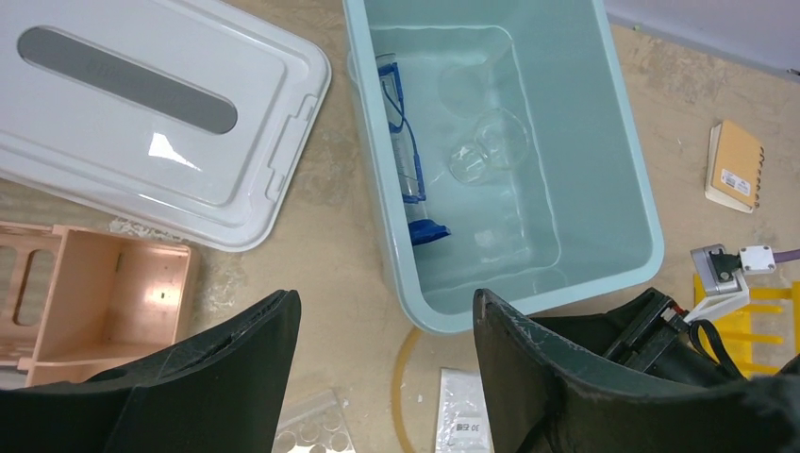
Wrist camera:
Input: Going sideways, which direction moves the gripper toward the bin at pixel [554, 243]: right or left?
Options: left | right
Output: right
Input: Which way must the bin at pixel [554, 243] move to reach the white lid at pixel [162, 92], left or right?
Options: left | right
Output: left
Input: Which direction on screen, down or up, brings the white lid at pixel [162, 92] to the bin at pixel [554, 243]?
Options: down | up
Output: down
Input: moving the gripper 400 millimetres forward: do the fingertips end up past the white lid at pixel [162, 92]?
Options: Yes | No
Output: Yes
